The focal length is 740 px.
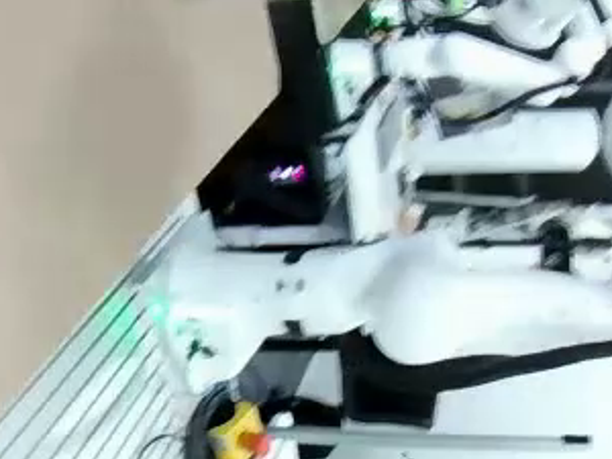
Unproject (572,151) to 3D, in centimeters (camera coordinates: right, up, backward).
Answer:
(153.4, 45.1, -406.1)

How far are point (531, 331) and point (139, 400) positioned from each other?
49.6cm

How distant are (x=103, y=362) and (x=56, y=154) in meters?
0.387

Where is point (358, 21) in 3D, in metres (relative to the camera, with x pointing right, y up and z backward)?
(0.184, 0.673, -2.352)

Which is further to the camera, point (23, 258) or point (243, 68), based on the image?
point (243, 68)

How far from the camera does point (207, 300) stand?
0.971 meters

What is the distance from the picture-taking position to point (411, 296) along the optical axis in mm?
869

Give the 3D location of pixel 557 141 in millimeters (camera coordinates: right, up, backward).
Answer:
(1441, 504, -4045)

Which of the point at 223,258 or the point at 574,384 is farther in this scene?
the point at 574,384

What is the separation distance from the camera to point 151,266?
3.154ft

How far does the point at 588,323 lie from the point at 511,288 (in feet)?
0.338

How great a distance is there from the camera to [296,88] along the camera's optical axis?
204.4 centimetres

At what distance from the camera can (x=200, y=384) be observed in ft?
3.325

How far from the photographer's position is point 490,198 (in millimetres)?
5087

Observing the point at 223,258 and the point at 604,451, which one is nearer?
the point at 223,258

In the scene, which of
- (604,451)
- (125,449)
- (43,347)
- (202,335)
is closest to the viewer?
(43,347)

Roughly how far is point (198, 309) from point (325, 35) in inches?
43.60

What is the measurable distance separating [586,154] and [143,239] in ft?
12.674

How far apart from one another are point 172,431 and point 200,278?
8.69 inches

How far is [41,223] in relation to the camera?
0.503 metres

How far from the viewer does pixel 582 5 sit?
89.8 cm

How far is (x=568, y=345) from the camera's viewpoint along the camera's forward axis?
84.4cm

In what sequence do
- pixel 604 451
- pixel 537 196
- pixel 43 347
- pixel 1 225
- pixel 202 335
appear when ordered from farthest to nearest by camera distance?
pixel 537 196, pixel 604 451, pixel 202 335, pixel 43 347, pixel 1 225
